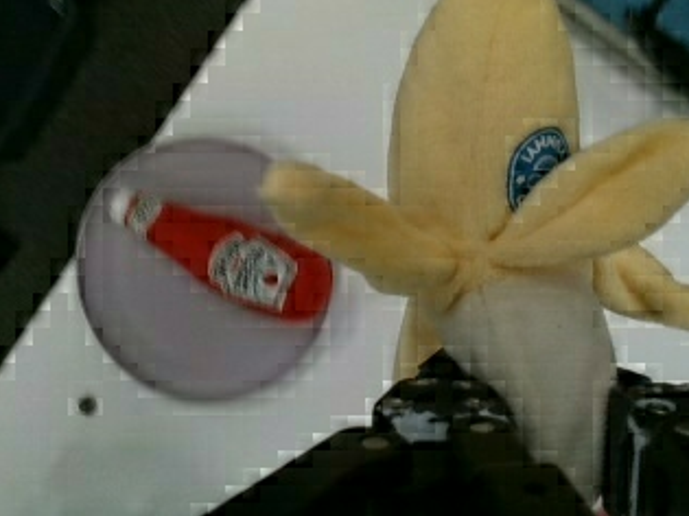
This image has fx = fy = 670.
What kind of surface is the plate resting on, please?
A white, flat tabletop
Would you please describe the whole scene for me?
A black gripper is holding a plush peeled banana with a round blue sticker-like patch on it. To the left, a red toy ketchup bottle with a white cap lies on a round purple-grey plate. Both are seen over a white surface, with dark areas beyond its edge.
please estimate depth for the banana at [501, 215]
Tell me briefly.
175 millimetres, roughly.
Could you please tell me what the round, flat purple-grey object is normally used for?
Holding or serving food
